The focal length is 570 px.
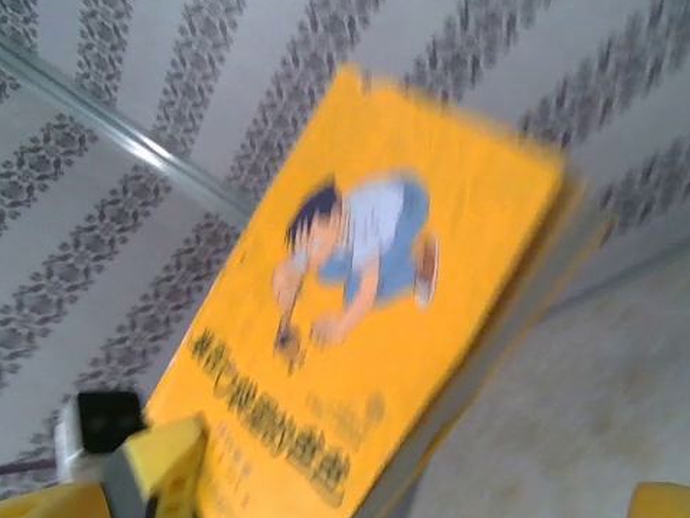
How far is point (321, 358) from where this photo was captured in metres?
0.23

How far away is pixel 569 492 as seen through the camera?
563 millimetres

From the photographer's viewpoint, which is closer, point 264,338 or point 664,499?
point 664,499

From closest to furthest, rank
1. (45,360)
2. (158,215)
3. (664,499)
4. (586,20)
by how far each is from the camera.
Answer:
(664,499)
(586,20)
(45,360)
(158,215)

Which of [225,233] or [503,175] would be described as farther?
[225,233]

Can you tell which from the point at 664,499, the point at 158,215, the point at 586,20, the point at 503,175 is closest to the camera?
the point at 664,499

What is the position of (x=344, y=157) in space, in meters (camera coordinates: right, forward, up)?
(0.000, 0.250, 0.043)

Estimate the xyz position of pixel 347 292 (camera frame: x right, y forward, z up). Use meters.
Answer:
(0.001, 0.226, -0.013)

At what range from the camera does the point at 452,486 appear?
29.98 inches

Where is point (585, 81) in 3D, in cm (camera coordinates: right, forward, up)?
(24.9, 59.0, 18.4)

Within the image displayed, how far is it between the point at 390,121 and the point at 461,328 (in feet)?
0.32

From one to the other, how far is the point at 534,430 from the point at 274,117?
0.54 meters

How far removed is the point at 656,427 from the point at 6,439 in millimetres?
710

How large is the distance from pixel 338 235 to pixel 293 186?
4.5 cm

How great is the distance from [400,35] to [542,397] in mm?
470

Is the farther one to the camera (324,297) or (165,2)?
(165,2)

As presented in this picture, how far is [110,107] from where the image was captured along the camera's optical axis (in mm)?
919

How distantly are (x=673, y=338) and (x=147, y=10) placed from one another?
2.432ft

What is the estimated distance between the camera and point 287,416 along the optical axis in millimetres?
231

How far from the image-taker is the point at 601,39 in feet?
1.82

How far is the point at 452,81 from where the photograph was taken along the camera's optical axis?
657 millimetres

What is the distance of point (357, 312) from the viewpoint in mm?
219

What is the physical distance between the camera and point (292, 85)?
0.75m
